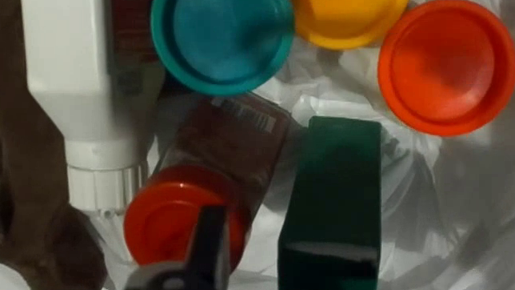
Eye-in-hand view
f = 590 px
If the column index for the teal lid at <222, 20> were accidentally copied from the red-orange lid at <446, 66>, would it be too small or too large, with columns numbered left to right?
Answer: too large
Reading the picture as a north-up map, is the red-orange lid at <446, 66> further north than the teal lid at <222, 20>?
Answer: no
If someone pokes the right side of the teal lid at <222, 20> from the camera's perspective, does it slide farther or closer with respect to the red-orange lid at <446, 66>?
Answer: farther
